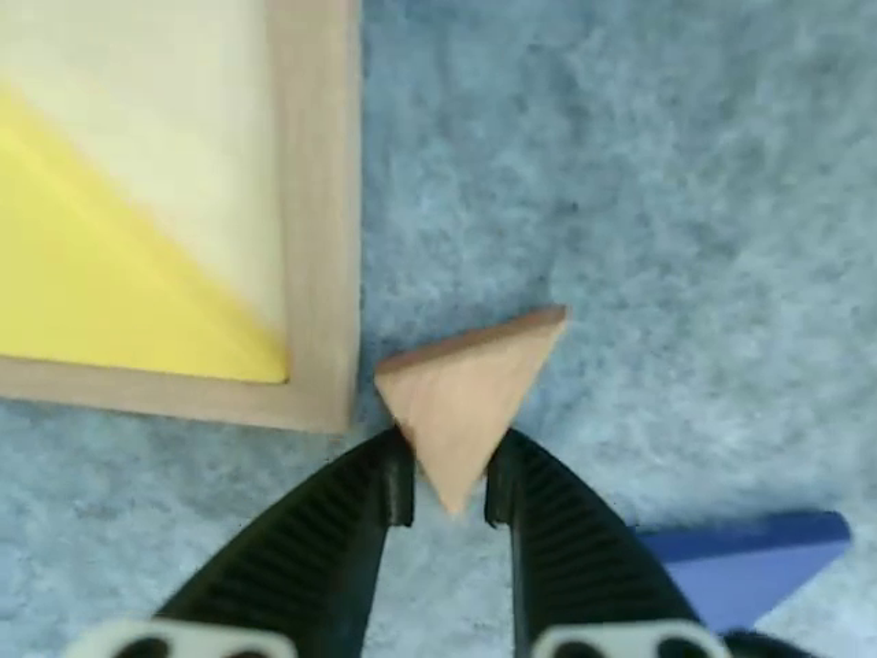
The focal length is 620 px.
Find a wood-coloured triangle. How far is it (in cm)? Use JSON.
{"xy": [466, 390], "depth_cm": 10.3}
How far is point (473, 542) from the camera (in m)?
0.130
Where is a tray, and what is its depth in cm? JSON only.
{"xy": [317, 206], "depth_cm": 9.5}
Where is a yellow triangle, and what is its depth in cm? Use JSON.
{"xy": [110, 289], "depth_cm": 10.7}
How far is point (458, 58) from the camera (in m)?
0.086
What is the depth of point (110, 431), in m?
0.123
